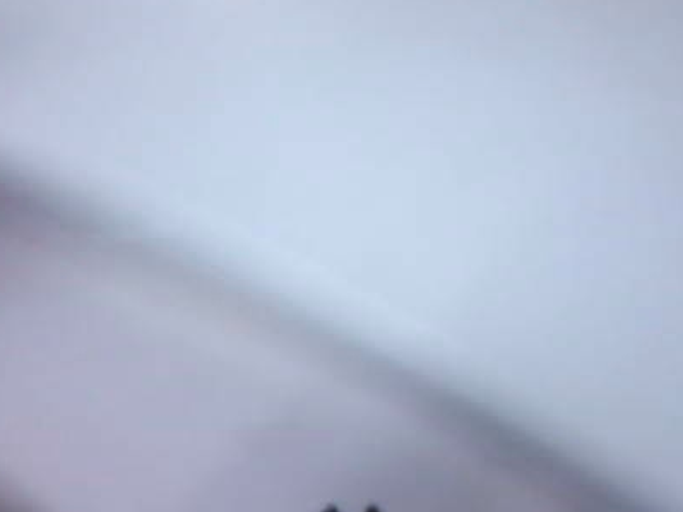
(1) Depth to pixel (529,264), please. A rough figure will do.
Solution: 21 centimeters.
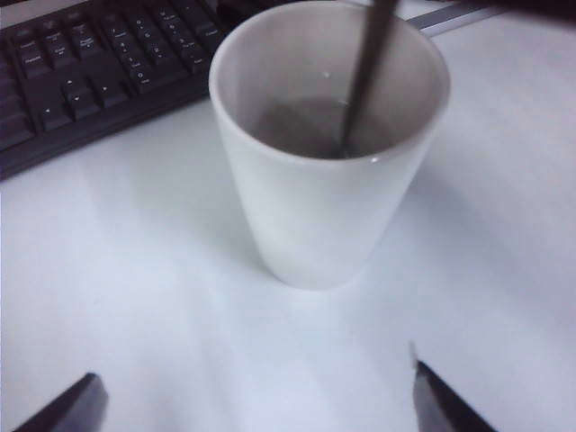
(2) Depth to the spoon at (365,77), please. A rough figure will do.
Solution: 17 centimeters.
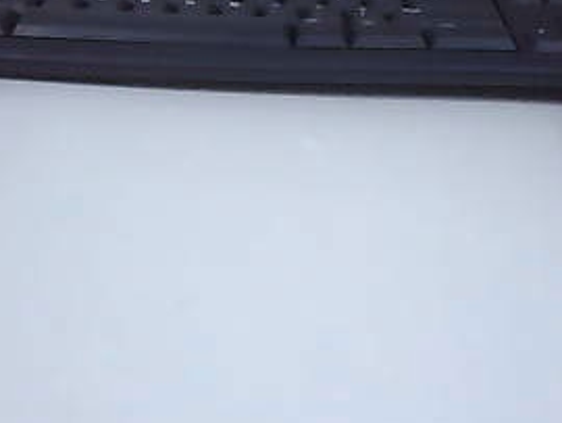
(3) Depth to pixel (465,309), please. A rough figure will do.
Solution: 28 centimeters.
